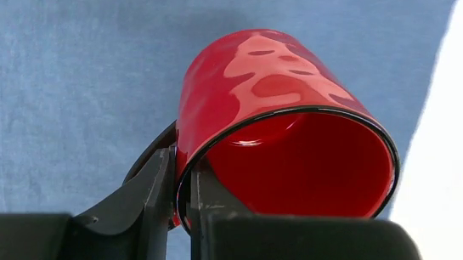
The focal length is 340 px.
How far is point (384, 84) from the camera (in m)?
0.373
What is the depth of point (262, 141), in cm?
19.9
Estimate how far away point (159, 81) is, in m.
0.292
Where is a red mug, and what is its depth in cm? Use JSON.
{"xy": [287, 139], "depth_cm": 19.4}
